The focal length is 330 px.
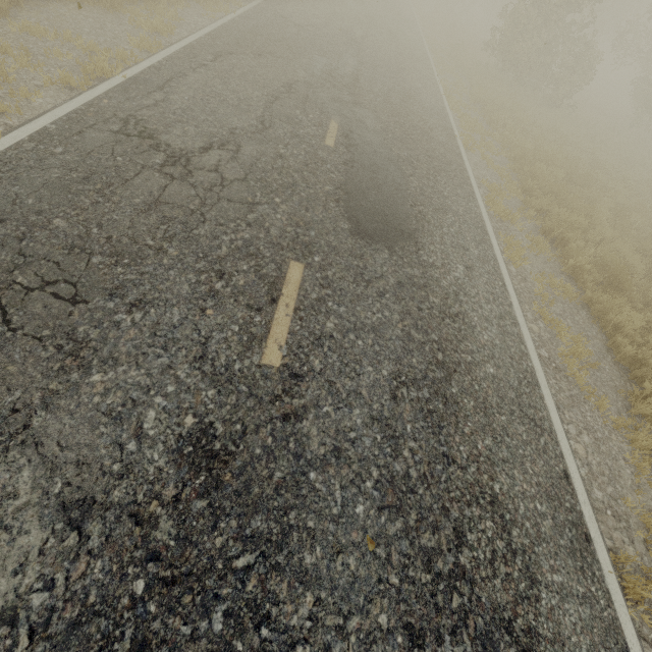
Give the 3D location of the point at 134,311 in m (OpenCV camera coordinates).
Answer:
(-1.75, -0.14, 2.98)

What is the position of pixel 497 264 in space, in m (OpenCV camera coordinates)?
(3.12, -1.12, 5.93)

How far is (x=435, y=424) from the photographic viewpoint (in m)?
3.35

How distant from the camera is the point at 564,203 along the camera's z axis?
8.82 meters

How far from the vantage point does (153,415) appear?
2520mm

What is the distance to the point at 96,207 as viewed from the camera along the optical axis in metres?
3.59

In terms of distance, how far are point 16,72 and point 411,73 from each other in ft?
39.3

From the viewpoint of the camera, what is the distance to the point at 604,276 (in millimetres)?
7090

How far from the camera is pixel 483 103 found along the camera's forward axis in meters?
13.5

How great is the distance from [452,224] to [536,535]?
4.98m

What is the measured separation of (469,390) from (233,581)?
2.97 meters

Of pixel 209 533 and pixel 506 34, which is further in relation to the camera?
pixel 506 34

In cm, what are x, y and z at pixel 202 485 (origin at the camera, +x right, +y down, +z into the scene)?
(-89, 115, 235)

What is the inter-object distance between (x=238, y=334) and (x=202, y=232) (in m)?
1.48

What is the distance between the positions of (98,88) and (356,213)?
447 cm

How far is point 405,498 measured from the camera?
110 inches

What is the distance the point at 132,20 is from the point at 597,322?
11.8 meters

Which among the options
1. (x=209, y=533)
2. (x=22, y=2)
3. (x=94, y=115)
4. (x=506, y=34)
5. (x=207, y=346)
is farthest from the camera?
(x=506, y=34)

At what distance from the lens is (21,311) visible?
2688 mm

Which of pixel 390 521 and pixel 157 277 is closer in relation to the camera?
pixel 390 521

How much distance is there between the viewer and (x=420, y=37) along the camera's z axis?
59.7 feet

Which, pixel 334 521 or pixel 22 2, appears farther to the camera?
pixel 22 2

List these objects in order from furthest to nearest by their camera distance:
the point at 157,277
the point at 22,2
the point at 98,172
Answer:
1. the point at 22,2
2. the point at 98,172
3. the point at 157,277
